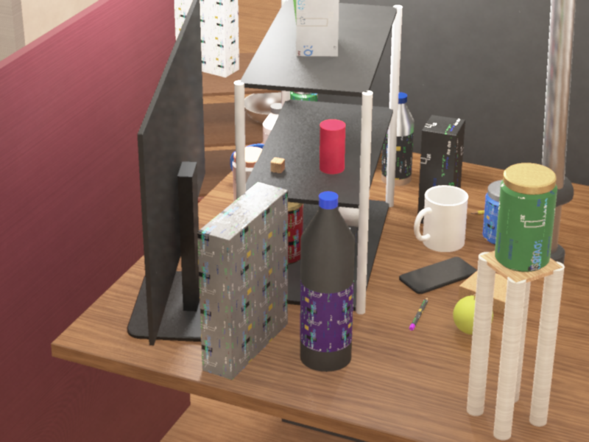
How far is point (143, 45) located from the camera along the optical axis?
306.8cm

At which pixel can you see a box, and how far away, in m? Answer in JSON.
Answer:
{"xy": [440, 155], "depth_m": 2.709}

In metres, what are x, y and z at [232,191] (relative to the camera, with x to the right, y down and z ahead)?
(-0.130, -0.062, 2.913)

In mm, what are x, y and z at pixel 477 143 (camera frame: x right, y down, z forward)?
(399, -169, 3049)

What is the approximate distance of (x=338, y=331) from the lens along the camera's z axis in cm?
231.3

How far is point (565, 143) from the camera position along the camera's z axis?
8.272 ft

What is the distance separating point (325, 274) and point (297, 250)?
0.375 metres

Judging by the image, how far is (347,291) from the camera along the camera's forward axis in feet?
7.503

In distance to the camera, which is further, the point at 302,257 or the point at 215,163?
the point at 215,163

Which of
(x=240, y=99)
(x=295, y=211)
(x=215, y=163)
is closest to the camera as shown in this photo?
(x=240, y=99)

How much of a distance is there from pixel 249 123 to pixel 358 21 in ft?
4.192

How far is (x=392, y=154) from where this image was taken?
279.6 centimetres

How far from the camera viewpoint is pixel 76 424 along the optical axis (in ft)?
10.285

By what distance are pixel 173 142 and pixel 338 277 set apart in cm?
35.3

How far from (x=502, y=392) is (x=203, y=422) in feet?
5.313

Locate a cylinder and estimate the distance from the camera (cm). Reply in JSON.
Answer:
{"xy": [332, 146], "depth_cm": 247.8}

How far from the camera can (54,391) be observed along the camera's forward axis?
301.0 cm

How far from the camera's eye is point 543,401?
7.203 feet
